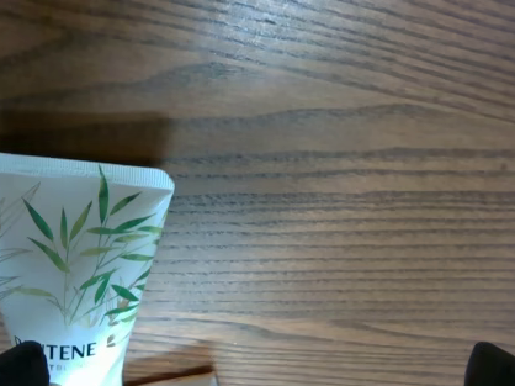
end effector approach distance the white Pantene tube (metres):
0.057
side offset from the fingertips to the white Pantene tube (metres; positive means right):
-0.064
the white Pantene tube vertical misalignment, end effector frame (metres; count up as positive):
0.012
